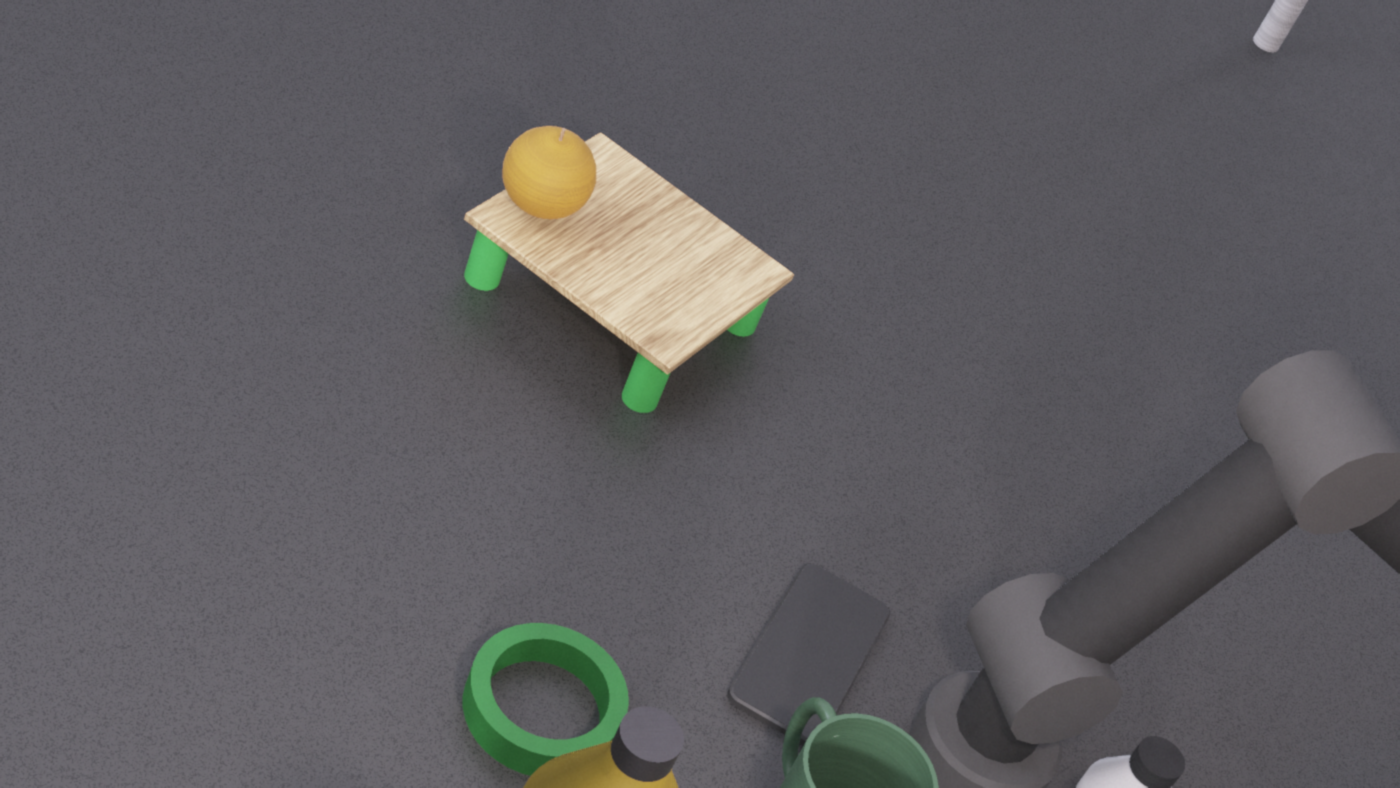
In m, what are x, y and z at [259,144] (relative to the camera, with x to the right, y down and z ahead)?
(-0.336, -0.190, 1.619)

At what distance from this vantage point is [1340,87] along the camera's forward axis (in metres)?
2.166

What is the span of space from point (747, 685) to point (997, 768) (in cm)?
16.9

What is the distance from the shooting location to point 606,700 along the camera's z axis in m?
1.331

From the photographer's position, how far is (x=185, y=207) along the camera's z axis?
154.8 centimetres

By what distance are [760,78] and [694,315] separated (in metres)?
0.406

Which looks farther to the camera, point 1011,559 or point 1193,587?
point 1011,559

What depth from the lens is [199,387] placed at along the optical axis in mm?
1433

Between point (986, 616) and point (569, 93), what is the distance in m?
0.660

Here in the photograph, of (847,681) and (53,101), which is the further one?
(53,101)

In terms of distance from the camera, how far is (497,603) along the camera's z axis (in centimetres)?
138.1

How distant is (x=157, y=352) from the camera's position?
1.443m

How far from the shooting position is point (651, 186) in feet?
5.338

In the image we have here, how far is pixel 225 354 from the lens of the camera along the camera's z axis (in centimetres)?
146.0

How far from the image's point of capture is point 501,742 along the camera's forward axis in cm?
128.4

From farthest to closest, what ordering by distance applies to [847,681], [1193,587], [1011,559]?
1. [1011,559]
2. [847,681]
3. [1193,587]

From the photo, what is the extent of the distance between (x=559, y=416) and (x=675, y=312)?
0.114 meters

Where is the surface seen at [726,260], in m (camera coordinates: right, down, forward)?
(0.020, -0.100, 1.593)

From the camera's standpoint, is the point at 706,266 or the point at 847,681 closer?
the point at 847,681

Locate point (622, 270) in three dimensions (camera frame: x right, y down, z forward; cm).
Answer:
(-5.7, -9.0, 155.0)

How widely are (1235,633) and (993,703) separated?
1.011 feet

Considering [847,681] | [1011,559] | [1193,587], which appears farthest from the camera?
[1011,559]

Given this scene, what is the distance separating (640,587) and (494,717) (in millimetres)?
175
